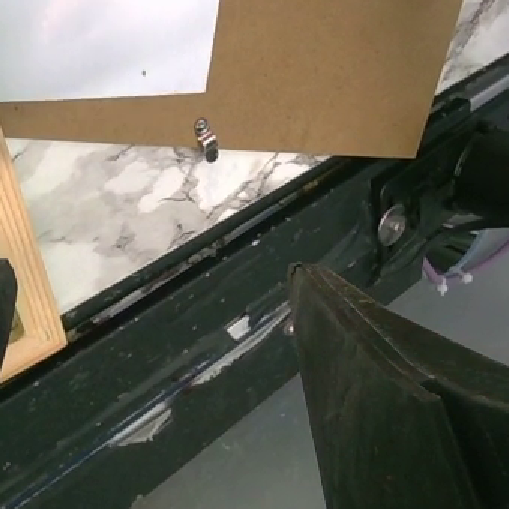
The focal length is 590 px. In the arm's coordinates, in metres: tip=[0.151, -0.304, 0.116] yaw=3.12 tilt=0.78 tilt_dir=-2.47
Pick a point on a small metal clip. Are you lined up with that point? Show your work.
Small metal clip: pixel (201, 129)
Spot straight below the gripper: (20, 181)
Error right in the image ≈ 0.092 m
Error up in the image ≈ 0.001 m
Image right, in the arm's axes = (cos(yaw), sin(yaw)) = (cos(3.12), sin(3.12)) = (-1.000, 0.022)
Image up, in the arm's axes = (-sin(yaw), cos(yaw)) = (-0.022, -1.000)
Move = error right · image right + error up · image up = 0.092 · (-1.000, 0.022) + 0.001 · (-0.022, -1.000) = (-0.092, 0.001) m
Goal = tip + move = (0.151, -0.304) + (-0.092, 0.001) = (0.059, -0.303) m
Length of the move = √((-0.092)² + 0.001²) = 0.092 m
Lined up (within 0.02 m)? 0.092 ≥ 0.02, so no
